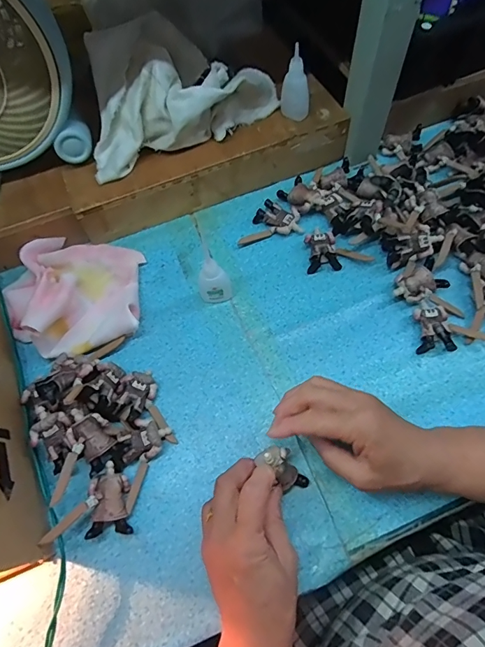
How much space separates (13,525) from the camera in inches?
12.37

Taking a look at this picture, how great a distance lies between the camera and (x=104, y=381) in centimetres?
39.0

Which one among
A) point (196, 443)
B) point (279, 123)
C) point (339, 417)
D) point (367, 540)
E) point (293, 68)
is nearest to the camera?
point (339, 417)

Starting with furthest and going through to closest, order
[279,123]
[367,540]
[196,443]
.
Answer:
[279,123] > [196,443] > [367,540]

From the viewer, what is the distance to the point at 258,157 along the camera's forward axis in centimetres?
48.8

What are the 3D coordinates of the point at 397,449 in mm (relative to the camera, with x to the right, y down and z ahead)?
(118, 96, 305)

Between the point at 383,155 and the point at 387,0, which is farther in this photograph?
the point at 383,155

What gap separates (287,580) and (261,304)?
0.865 ft

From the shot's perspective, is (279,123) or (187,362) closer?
(187,362)

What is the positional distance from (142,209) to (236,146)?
13.7cm

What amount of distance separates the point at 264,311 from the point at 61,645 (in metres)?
0.348

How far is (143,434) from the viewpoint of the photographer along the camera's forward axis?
379 mm

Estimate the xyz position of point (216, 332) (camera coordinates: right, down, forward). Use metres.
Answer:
(-0.029, 0.010, 0.439)

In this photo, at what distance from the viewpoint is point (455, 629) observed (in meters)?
0.221

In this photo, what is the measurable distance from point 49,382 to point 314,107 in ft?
1.458

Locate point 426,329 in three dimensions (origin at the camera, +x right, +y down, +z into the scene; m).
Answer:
(0.189, 0.006, 0.410)

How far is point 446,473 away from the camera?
0.304 meters

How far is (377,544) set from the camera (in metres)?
0.346

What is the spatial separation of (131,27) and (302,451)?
1.554 feet

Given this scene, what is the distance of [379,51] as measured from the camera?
0.412m

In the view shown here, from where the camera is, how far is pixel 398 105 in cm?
51.0

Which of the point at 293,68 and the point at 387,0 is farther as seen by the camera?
the point at 293,68

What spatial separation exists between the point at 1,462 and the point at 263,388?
9.40 inches
